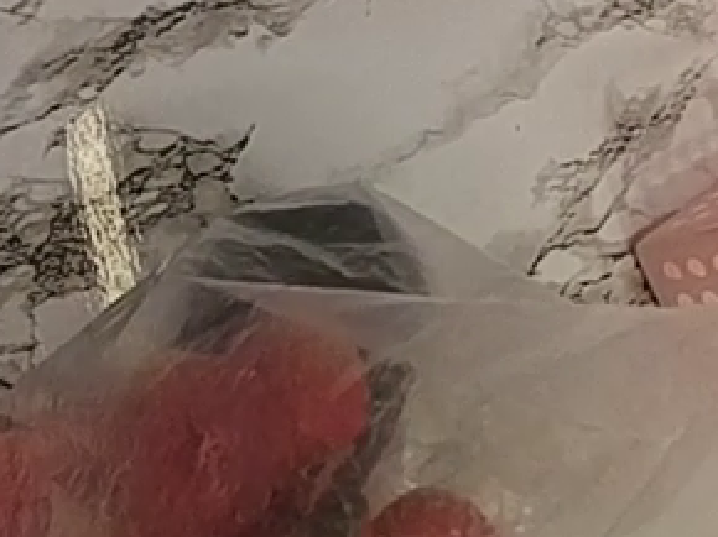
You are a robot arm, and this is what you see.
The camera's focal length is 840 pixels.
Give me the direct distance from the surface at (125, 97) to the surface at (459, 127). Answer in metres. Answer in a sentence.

Taking depth into account, the surface at (125, 97) and the surface at (459, 127) are 0.129 metres apart.

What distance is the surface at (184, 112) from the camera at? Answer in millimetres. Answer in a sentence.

The distance between the lens and the surface at (184, 112) is 291 millimetres.

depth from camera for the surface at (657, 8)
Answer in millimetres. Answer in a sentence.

In this image, the depth of the surface at (657, 8) is roughly 374 millimetres.

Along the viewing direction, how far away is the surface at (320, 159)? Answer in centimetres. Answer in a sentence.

In this image, the depth of the surface at (320, 159) is roughly 30.6 centimetres.

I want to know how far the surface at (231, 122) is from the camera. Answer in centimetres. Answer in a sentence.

The surface at (231, 122) has a depth from the camera of 29.7 centimetres.

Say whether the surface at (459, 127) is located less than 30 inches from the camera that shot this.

Yes.

